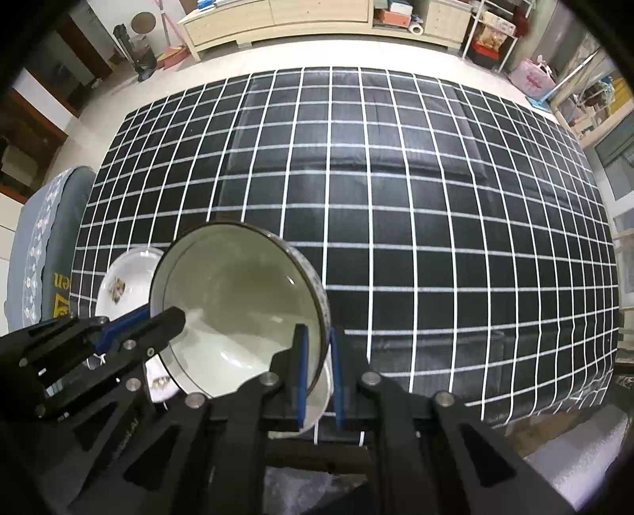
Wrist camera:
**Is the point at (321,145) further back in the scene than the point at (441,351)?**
Yes

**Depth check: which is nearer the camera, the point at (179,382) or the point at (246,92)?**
The point at (179,382)

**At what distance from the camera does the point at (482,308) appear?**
Approx. 28.1cm

